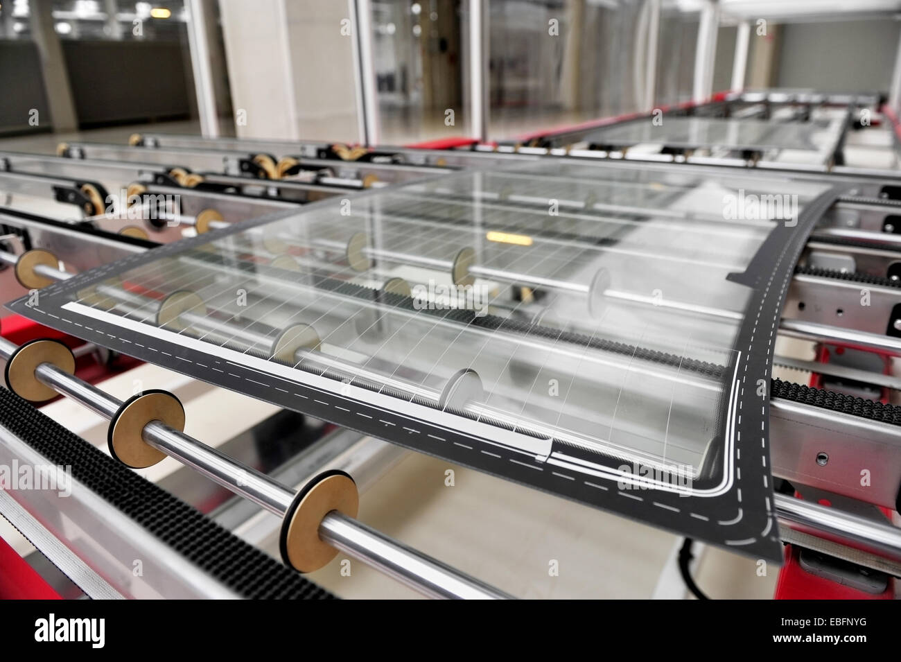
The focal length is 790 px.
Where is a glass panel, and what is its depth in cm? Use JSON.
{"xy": [487, 301], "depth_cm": 92.8}
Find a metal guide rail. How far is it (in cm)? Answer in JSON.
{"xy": [256, 164], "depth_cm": 209.5}
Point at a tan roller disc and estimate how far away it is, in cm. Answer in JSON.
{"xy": [311, 520], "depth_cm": 67.3}
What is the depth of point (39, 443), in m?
0.763
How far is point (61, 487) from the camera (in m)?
0.723
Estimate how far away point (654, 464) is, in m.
0.685
